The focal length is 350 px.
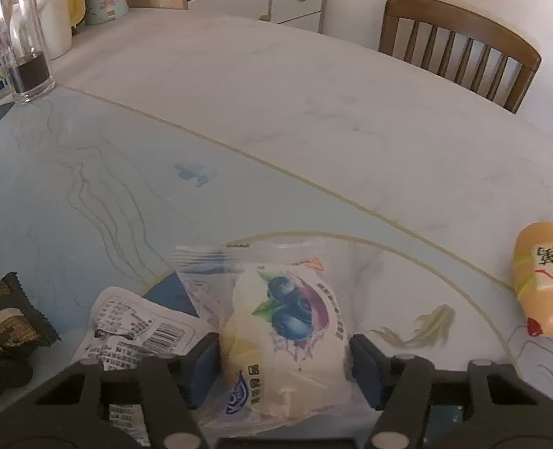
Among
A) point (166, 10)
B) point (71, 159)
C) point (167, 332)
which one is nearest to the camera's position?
point (167, 332)

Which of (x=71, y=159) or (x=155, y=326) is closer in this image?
(x=155, y=326)

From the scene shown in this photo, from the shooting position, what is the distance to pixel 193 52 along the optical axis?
0.420 meters

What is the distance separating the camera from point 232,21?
0.519 meters

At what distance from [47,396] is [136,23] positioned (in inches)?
26.21

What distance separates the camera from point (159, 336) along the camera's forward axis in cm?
16.0

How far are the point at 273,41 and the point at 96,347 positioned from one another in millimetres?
441

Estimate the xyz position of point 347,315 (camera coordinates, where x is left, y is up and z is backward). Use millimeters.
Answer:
(-39, -49, -186)

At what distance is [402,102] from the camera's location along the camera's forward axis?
34.9cm

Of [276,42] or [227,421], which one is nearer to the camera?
[227,421]

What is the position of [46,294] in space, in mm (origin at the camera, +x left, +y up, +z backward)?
(145, -40, -185)

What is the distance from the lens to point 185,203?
0.237 meters

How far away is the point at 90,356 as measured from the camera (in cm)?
15.2

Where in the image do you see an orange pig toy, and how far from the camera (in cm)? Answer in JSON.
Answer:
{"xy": [544, 280], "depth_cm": 15.9}

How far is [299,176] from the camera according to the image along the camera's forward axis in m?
0.260

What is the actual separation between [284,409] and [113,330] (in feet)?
0.334

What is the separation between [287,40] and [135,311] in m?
0.425

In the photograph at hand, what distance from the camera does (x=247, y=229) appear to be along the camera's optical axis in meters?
0.223

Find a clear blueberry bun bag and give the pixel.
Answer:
(282, 322)
